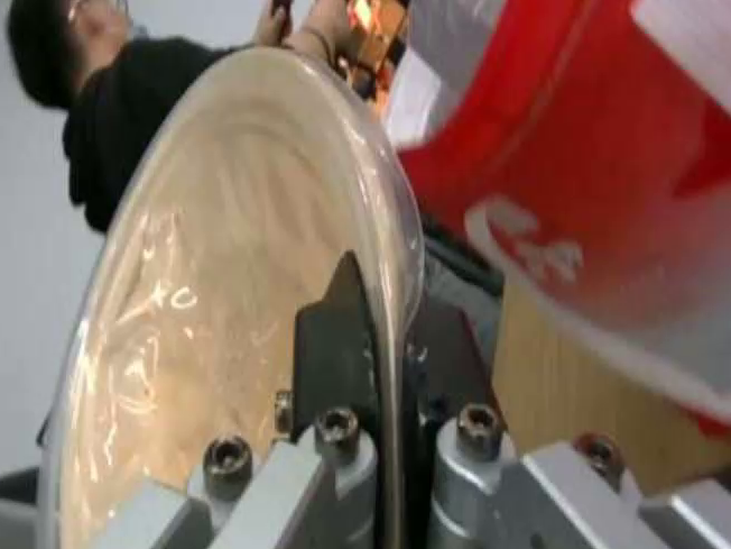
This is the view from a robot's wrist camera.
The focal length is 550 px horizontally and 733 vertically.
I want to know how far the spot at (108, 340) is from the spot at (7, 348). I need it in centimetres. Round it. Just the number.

268

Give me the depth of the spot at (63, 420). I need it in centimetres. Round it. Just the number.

20

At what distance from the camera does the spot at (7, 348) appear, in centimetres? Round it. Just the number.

237

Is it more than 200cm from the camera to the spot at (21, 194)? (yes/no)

yes

